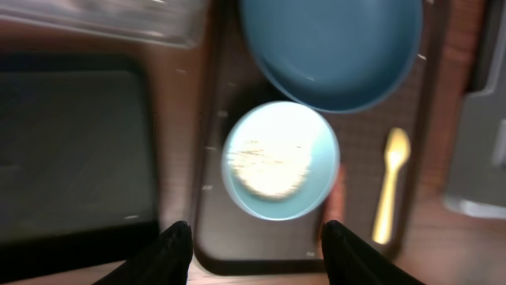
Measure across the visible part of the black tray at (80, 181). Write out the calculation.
Real size ≈ 21.1 cm
Edge pixels: (79, 55), (79, 267)
Size in the image = 267 - 55 = 212 px
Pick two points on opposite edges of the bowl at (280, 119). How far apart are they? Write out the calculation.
Real size ≈ 12.3 cm
Edge pixels: (221, 161), (338, 161)
Size in the image = 338 - 221 = 117 px
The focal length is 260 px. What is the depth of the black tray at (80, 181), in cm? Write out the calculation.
Depth = focal length × real size / size in the image = 260 × 21.1 / 212 = 25.9 cm
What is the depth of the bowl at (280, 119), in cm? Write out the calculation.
Depth = focal length × real size / size in the image = 260 × 12.3 / 117 = 27.3 cm
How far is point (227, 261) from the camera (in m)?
0.301
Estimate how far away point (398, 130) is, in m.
0.342
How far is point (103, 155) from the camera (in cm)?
25.4
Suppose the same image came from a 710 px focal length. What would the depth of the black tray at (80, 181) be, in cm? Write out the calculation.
Depth = focal length × real size / size in the image = 710 × 21.1 / 212 = 70.7 cm
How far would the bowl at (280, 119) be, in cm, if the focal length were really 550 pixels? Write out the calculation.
Depth = focal length × real size / size in the image = 550 × 12.3 / 117 = 57.8 cm
